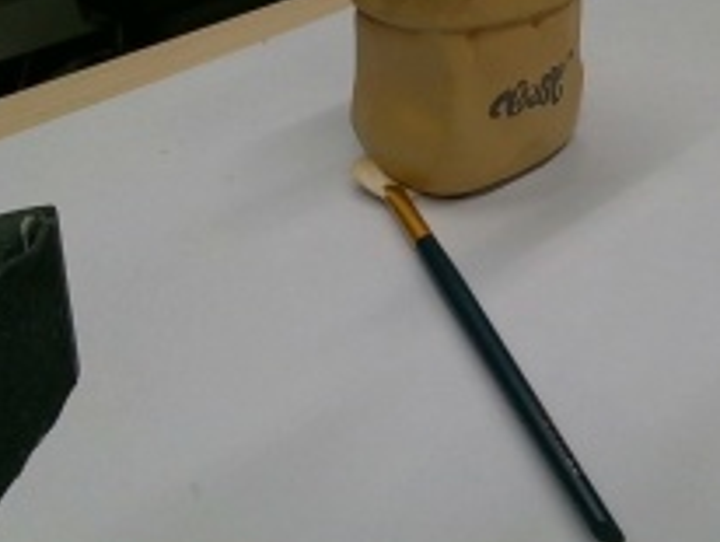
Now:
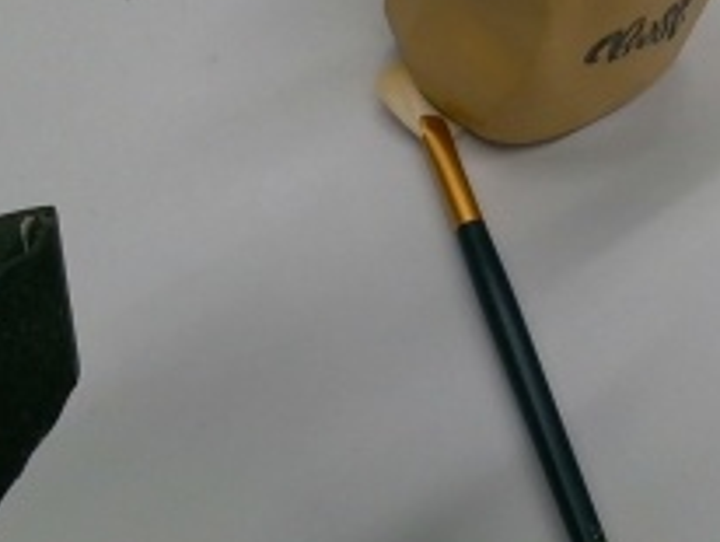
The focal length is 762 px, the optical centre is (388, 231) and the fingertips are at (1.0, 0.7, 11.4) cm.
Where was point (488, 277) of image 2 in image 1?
[447, 274]
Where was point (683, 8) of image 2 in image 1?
[557, 79]
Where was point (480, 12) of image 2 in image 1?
[410, 90]
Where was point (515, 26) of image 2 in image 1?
[433, 93]
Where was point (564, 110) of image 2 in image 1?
[487, 160]
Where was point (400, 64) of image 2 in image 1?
[366, 156]
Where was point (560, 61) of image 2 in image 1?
[471, 115]
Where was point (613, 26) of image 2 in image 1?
[503, 86]
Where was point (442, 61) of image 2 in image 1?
[391, 139]
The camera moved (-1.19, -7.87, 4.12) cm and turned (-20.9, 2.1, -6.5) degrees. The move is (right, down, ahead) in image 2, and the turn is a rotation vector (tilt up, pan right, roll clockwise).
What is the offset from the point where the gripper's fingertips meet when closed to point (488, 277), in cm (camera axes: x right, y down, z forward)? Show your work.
In image 1: (447, 274)
Lens distortion: small
With the camera's turn undone = (447, 274) rotated by (20.9, -2.1, 6.5) degrees = (432, -6)
Parallax in y = -6 - 277 = -283 px
Pixels from centre = -6 - 231 = -237 px
Depth = (focal length * move down - pixels from centre * move ahead) / parallax = (762 * (-7.87) - (-237) * 4.12) / (-283) = (-5996.94 - (-976.44)) / (-283) = -5020.5 / (-283) = 17.7 cm
Right of the camera = (x - centre x) * depth / focal length = (488 - 388) * 17.7 / 762 = 2.3 cm
Down from the camera = (y - centre y) * depth / focal length = (277 - 231) * 17.7 / 762 = 1.1 cm
Offset = (right, down, depth) - fingertips = (2.3, 1.1, 17.7) - (1.0, 0.7, 11.4) = (1.3, 0.4, 6.3) cm
Between the fingers? no
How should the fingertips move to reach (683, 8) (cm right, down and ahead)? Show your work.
In image 1: (557, 79)
Lens distortion: small
With the camera's turn undone = (557, 79) rotated by (20.9, -2.1, 6.5) degrees = (587, -222)
Parallax in y = -222 - 8 = -230 px
Pixels from centre = -222 - 231 = -453 px
Depth = (focal length * move down - pixels from centre * move ahead) / parallax = (762 * (-7.87) - (-453) * 4.12) / (-230) = (-5996.94 - (-1866.36)) / (-230) = -4130.58 / (-230) = 18.0 cm
Right of the camera = (x - centre x) * depth / focal length = (683 - 388) * 18.0 / 762 = 7.0 cm
Down from the camera = (y - centre y) * depth / focal length = (8 - 231) * 18.0 / 762 = -5.3 cm
Offset = (right, down, depth) - fingertips = (7.0, -5.3, 18.0) - (1.0, 0.7, 11.4) = (6.0, -6.0, 6.6) cm
Between the fingers? no
